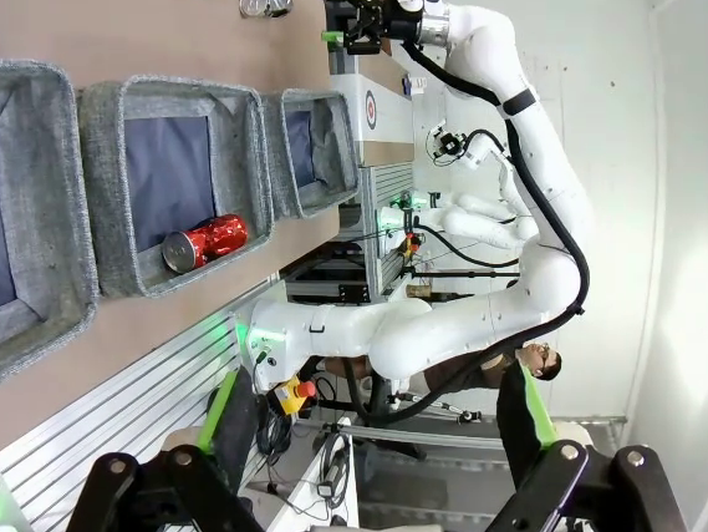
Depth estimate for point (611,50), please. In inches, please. The camera is 106.2 inches from point (611,50).
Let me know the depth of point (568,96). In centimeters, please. That's 292.8 centimeters.
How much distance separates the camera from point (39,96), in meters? Somewhere near 0.294 meters.
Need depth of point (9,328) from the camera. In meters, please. The depth is 0.314 meters.
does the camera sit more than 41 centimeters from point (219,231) yes
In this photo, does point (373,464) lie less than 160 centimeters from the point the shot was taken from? no
